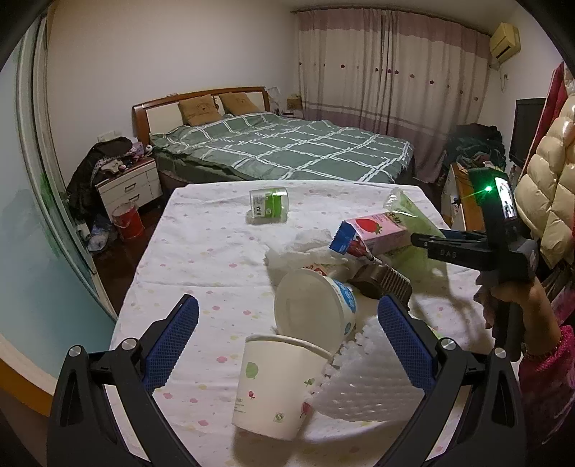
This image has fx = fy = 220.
**How far away from the viewer does the bed at (x=280, y=151) sit (centimetres)?**
around 142.2 centimetres

**Of the two, the white tub at (x=313, y=309) and the paper cup at (x=277, y=384), which is closest to the camera?**
the paper cup

**Point (x=231, y=76) vs the nightstand at (x=129, y=187), which is nearer the lens?**
the nightstand at (x=129, y=187)

**what depth is point (x=371, y=199) at
Give it in centimetres.**
around 49.6 centimetres

**Give me the direct distance from point (x=438, y=233) to the nightstand at (x=129, y=187). Give it in centimetres.**
around 206.7 centimetres

**Depth reading at point (x=99, y=203) (centimetres)?**
around 138.9 centimetres

**Which one's further back, point (x=181, y=387) or point (x=438, y=233)?**
point (x=438, y=233)

**how far away is point (x=99, y=203) from the paper cup at (x=277, y=384)
Give it in centimetres.**
around 206.9 centimetres

